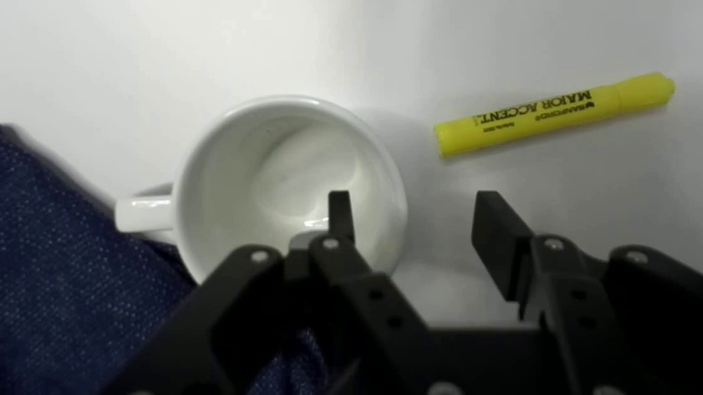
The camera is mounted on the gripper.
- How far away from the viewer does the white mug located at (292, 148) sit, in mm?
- 265 millimeters
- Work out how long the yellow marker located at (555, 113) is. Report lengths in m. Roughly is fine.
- 0.12 meters
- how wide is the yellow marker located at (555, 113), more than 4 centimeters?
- No
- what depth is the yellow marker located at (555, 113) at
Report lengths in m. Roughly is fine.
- 0.24 meters
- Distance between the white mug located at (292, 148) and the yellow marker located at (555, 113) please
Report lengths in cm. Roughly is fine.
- 14 centimeters
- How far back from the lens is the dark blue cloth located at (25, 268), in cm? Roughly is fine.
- 26 centimeters
